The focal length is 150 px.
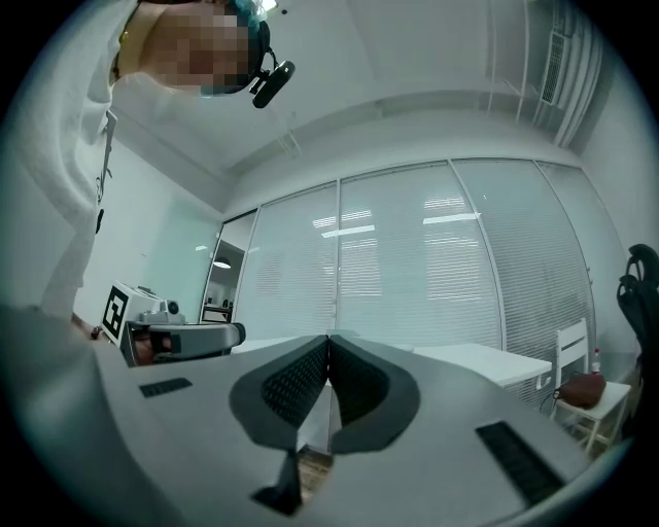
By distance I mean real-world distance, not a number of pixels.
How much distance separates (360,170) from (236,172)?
96.45 inches

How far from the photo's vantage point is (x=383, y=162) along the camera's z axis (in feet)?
4.393

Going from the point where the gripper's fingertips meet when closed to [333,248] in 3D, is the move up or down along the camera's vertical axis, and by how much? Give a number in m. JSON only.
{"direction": "up", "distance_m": 0.122}

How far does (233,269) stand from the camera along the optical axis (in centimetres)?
239.3

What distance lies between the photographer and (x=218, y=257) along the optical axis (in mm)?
2213

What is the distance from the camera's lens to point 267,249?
152.7cm

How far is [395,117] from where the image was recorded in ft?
5.073

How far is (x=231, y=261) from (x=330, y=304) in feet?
7.056

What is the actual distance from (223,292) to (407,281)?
2.613 m

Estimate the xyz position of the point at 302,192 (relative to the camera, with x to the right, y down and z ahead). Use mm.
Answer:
(-309, -712, 1638)

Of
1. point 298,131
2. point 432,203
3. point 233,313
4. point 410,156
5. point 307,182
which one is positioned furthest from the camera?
point 298,131

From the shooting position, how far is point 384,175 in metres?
1.309

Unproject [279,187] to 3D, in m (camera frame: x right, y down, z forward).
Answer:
(-0.639, -0.878, 1.824)

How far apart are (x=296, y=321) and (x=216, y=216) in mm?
2165

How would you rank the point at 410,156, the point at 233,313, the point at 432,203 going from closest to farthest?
the point at 432,203 < the point at 410,156 < the point at 233,313

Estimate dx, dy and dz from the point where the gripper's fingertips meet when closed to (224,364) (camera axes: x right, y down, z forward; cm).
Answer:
(-4.3, -0.1, -4.9)

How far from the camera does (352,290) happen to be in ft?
3.478

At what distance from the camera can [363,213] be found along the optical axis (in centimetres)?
124.7

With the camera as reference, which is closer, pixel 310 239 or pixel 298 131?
pixel 310 239

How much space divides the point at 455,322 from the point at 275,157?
9.823ft

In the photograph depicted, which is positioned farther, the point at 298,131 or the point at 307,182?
the point at 298,131

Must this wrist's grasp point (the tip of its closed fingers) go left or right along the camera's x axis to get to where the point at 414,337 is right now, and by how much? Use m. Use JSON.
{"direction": "right", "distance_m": 0.509}

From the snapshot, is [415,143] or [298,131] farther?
[298,131]

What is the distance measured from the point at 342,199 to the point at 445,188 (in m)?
0.892

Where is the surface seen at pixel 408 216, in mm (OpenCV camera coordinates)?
(590, -306, 1085)

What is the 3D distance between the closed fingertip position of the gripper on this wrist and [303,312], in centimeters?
111.3

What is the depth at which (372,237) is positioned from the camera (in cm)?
114.2
